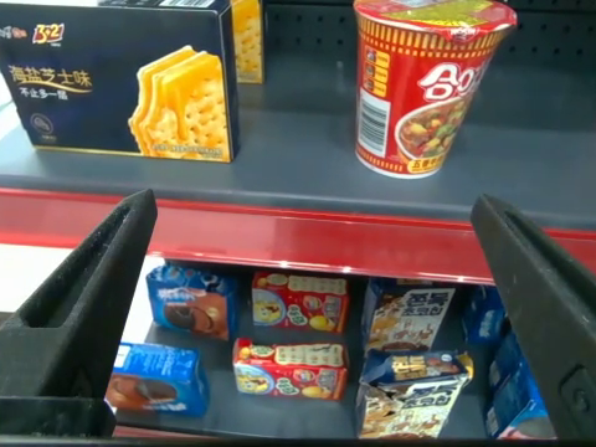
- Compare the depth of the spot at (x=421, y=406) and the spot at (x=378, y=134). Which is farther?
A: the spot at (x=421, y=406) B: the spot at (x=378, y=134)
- A: the spot at (x=421, y=406)
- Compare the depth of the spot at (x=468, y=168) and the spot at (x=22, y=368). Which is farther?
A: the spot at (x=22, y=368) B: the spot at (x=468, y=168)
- B: the spot at (x=468, y=168)
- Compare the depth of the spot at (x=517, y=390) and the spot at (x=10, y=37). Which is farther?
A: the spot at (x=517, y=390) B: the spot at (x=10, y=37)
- A: the spot at (x=517, y=390)
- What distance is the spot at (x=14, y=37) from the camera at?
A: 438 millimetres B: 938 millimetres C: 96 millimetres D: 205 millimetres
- D: 205 millimetres
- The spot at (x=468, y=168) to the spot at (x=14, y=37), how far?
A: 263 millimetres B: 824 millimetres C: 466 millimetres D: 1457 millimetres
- A: 263 millimetres
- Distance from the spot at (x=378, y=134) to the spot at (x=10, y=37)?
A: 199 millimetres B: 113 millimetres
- A: 199 millimetres
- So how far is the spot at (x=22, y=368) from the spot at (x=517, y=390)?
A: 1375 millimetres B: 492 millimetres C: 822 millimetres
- B: 492 millimetres
